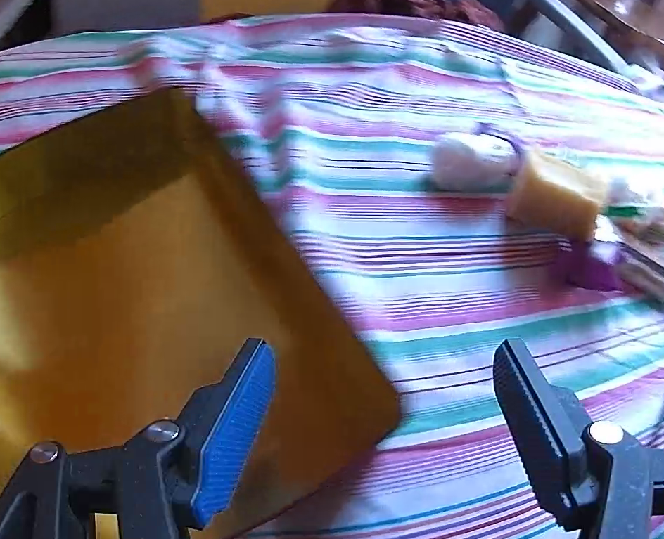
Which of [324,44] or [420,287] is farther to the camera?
[324,44]

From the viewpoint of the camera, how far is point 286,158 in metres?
0.32

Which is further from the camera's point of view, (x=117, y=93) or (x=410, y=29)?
(x=410, y=29)

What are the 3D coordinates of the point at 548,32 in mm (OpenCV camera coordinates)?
(728, -806, 1175)

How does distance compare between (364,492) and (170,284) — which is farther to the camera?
(170,284)

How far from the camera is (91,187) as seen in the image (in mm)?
289

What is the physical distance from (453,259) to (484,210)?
6.4cm

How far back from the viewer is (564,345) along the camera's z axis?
0.26 metres

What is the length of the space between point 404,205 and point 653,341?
0.762ft

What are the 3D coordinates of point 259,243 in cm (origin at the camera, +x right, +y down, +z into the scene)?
(-4.6, -1.6, 27.1)

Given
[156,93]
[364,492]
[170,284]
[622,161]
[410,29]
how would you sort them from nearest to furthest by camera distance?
[364,492] < [170,284] < [156,93] < [622,161] < [410,29]

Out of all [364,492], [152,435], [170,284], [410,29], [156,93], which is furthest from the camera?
[410,29]

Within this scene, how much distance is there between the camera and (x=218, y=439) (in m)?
0.08

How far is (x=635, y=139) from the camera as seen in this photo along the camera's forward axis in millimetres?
441

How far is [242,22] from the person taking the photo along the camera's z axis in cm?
49.6

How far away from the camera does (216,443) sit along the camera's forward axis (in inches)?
3.25

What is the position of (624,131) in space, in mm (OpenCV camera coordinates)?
(379, -176, 447)

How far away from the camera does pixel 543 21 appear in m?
1.14

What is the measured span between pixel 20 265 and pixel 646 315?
481 millimetres

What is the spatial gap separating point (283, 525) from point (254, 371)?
0.431ft

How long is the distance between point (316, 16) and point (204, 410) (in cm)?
53.7

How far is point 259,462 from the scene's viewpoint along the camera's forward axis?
20.6 centimetres

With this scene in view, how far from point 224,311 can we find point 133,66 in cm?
29.7
